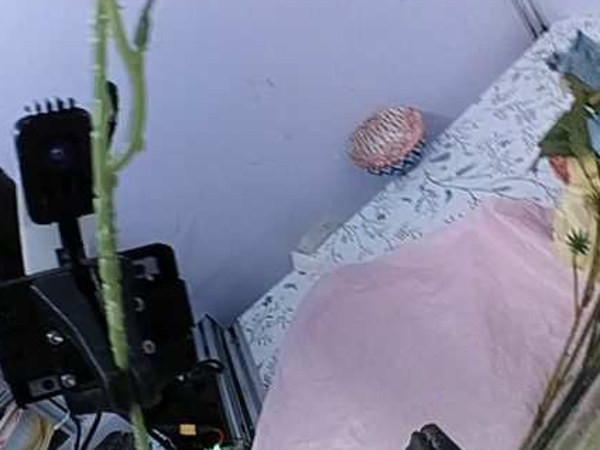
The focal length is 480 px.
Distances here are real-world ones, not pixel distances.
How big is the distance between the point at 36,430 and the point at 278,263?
0.521m

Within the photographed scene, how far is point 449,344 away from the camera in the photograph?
38.7 cm

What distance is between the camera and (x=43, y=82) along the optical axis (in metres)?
0.544

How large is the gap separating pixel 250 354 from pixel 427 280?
0.775 ft

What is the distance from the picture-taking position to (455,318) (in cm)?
40.4

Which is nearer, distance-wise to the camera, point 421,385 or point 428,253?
point 421,385

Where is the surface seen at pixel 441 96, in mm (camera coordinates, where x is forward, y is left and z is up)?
(718, -224, 200)

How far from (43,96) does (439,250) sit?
0.521m

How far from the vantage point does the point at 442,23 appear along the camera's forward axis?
68.2cm

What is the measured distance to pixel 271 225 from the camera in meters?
0.702

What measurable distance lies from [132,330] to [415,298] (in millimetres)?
341

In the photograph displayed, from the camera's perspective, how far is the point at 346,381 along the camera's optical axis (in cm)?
42.5

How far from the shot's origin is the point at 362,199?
0.690 m

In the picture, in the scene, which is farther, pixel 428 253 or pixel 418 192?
pixel 418 192

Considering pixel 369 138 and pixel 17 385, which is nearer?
pixel 17 385

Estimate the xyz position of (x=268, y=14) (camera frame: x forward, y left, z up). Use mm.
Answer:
(606, 39, 284)

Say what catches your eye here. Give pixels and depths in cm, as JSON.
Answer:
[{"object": "striped bowl", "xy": [387, 137], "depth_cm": 65.5}]

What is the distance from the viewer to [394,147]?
635 millimetres
